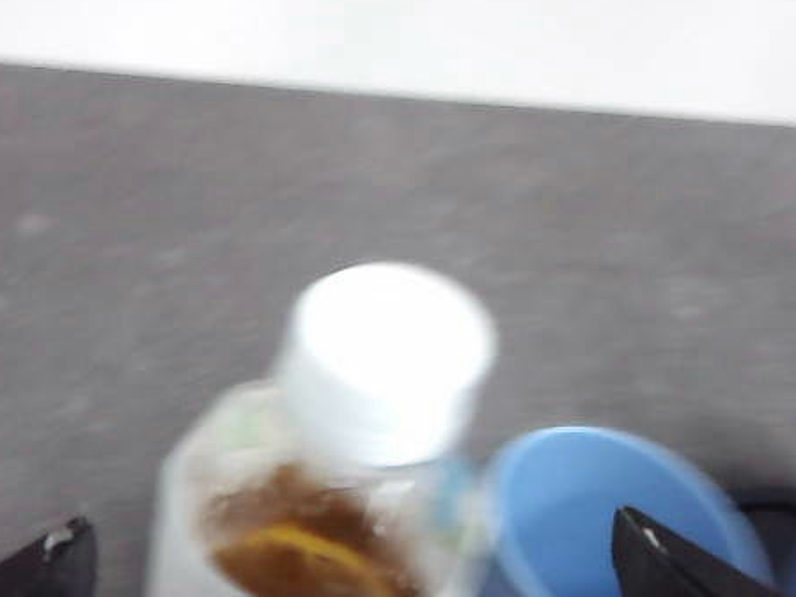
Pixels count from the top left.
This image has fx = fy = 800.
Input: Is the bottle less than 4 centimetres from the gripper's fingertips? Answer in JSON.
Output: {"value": true}
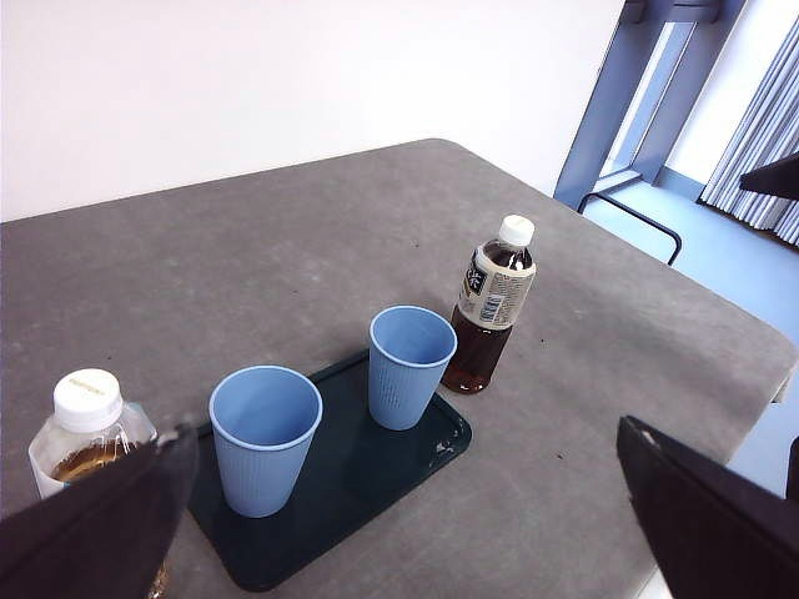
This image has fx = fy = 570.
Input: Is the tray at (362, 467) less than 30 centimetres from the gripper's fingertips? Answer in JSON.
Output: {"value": false}
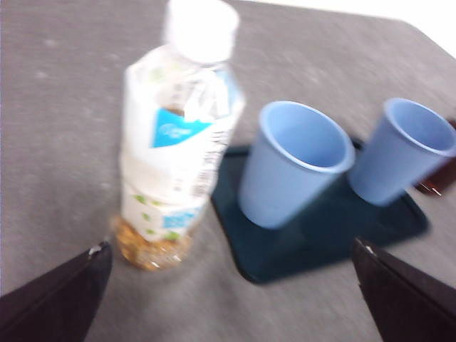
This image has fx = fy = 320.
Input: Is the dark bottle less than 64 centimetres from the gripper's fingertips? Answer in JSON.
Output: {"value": true}
